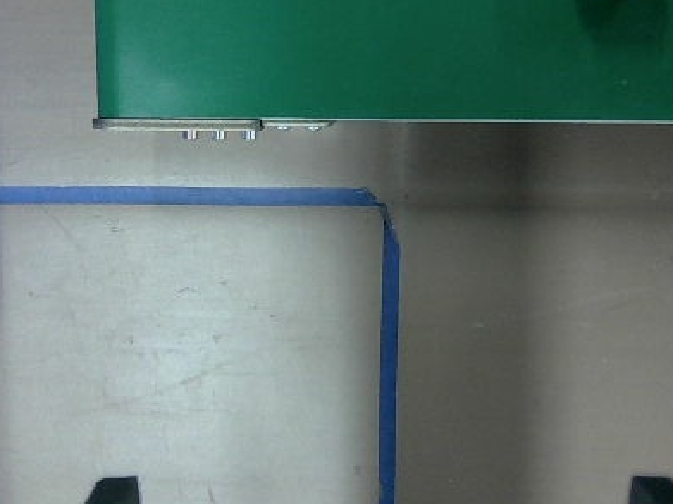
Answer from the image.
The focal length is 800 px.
Distance, the surface at 333,205 to the surface at 171,171?
94 millimetres
The surface at 333,205: more than 700 millimetres from the lens or not? True or false?
False
Now determine: the surface at 512,109 or the surface at 656,171, which is farther from the camera?
The surface at 656,171
Does the surface at 171,171 sit beyond the 860 millimetres mark from the camera? True or false?
False
How far apart, point to point, are the surface at 656,171 and the surface at 463,322?
139 millimetres
